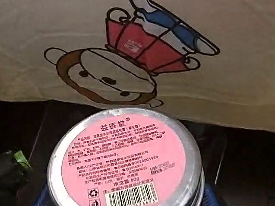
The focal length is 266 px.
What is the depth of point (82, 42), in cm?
14.3
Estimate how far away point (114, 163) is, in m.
0.103
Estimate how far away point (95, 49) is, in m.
0.148
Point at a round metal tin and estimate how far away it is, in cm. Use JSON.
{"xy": [124, 178], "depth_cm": 9.9}
